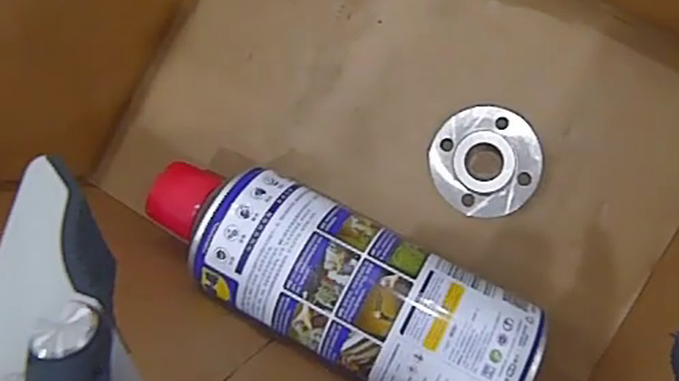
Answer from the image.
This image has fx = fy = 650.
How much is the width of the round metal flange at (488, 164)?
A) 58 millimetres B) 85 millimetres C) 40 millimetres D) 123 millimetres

A

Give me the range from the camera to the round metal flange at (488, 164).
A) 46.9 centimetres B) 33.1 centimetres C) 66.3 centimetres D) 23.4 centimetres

B

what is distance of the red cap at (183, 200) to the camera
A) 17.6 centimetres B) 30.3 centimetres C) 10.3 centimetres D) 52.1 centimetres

B

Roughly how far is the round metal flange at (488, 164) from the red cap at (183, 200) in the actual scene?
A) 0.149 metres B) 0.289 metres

A

